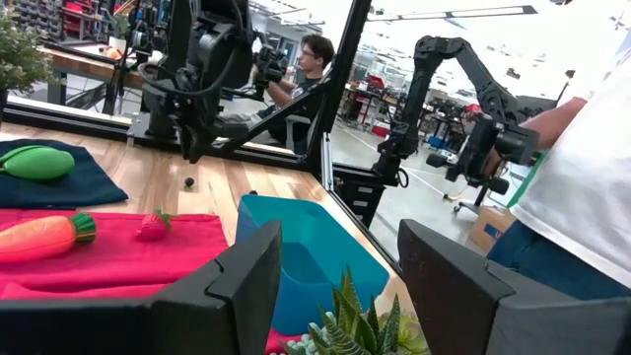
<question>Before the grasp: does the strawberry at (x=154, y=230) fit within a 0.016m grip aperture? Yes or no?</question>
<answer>no</answer>
